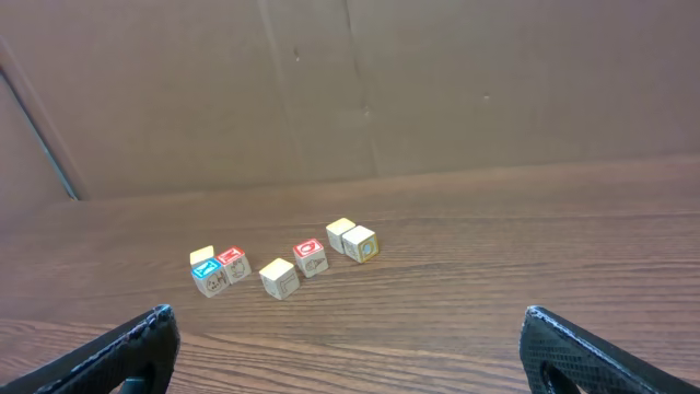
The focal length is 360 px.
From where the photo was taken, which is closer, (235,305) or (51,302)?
(235,305)

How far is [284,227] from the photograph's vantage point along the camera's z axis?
21.51 inches

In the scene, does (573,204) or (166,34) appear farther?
(166,34)

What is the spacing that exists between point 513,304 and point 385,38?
1.357 ft

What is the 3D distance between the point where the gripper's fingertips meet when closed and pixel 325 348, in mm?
251

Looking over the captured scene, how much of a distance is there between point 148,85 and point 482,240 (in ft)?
2.25

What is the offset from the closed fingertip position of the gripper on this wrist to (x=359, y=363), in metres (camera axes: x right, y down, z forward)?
(0.011, 0.108, 0.205)

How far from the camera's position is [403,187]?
1.910 ft

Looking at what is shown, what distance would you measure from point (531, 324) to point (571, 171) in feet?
1.68

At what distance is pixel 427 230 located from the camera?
456 millimetres

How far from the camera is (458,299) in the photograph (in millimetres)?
340

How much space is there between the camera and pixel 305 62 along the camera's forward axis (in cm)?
59.1

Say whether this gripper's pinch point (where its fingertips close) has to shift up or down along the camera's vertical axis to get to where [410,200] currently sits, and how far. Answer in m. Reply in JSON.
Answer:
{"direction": "up", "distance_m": 0.027}

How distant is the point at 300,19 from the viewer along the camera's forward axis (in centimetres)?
56.0

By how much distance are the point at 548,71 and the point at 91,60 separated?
2.771 ft

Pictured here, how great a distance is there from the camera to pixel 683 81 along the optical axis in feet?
1.52

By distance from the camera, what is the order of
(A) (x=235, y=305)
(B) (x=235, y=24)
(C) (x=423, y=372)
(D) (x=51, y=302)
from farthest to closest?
(B) (x=235, y=24), (D) (x=51, y=302), (A) (x=235, y=305), (C) (x=423, y=372)

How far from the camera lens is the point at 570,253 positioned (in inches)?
14.32

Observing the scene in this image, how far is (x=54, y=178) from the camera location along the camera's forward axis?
37.38 inches

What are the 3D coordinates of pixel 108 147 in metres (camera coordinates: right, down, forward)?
(-0.555, -0.112, 0.820)

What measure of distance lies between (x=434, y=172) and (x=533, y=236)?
0.24m

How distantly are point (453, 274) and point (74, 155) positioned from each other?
95.1 cm

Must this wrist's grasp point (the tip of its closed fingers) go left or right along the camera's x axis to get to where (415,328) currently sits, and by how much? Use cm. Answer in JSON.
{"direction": "right", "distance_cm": 6.2}

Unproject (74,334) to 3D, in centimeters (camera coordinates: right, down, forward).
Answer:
(-32.1, 16.4, 41.5)

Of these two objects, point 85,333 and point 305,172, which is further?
point 305,172

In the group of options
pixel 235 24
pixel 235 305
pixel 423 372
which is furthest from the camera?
pixel 235 24

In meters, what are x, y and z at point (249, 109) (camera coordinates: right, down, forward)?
(-0.180, -0.159, 0.661)
